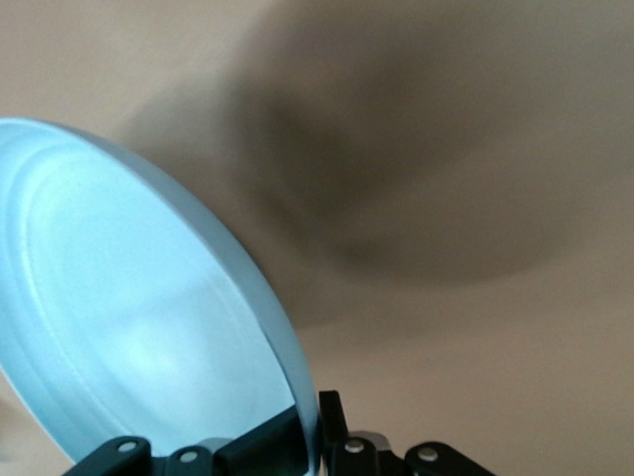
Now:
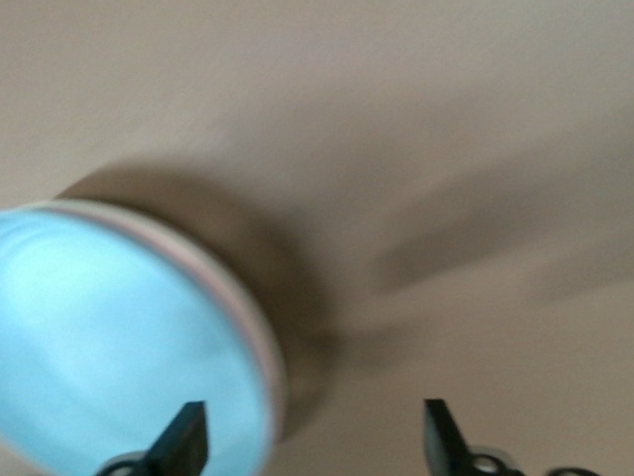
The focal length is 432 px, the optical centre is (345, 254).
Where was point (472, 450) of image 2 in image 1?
on the gripper
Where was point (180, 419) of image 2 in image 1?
on the gripper
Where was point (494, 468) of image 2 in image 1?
on the gripper
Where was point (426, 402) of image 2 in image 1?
on the gripper
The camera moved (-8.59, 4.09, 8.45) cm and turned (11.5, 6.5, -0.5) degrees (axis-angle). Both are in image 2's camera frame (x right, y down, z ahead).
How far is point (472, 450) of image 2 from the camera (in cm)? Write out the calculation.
Match in image 1: it moves with the camera, so can't triangulate
Estimated depth ≈ 11.7 cm
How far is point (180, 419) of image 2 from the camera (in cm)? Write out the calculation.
Match in image 1: it moves with the camera, so can't triangulate
Estimated depth ≈ 13.5 cm
